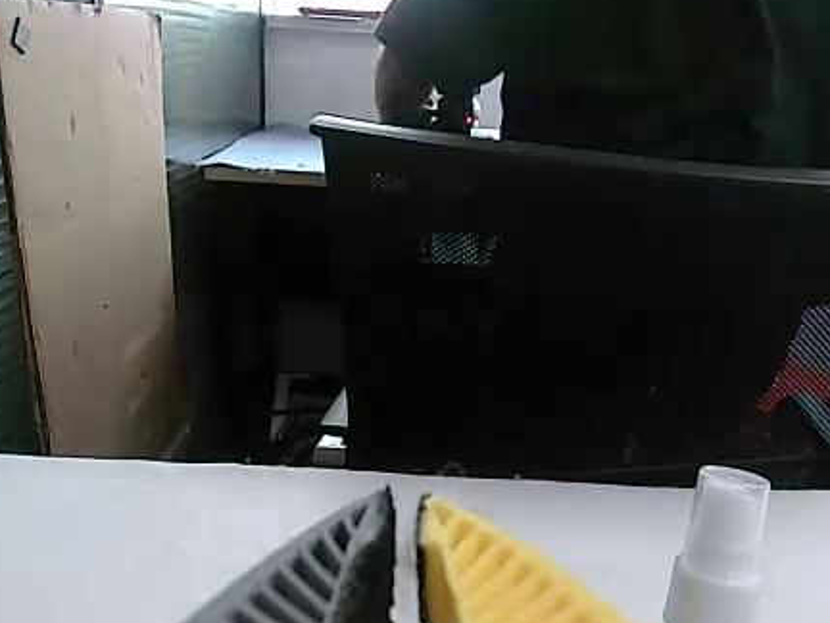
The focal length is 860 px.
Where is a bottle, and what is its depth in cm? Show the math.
Pixel: (717, 583)
Edge pixels: (665, 604), (756, 604)
Size in the image = 756 - 665 = 91 px
Real size ~ 2.2 cm
Depth = focal length * real size / size in the image = 860 * 2.2 / 91 = 20.8 cm
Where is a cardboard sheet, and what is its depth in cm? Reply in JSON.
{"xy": [75, 66], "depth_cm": 108.3}
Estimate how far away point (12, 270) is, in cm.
100.0
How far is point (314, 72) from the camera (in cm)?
205.0
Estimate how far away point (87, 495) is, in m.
0.478
